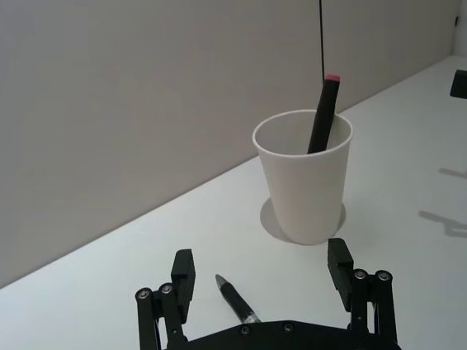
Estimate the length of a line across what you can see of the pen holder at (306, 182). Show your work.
True size ≈ 12.6 cm
Edge pixels: (288, 236), (306, 109)
Apparent size = √((306 − 288)² + (236 − 109)²) = 128 px
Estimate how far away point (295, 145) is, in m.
0.327
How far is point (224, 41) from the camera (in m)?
0.388
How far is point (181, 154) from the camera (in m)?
0.405
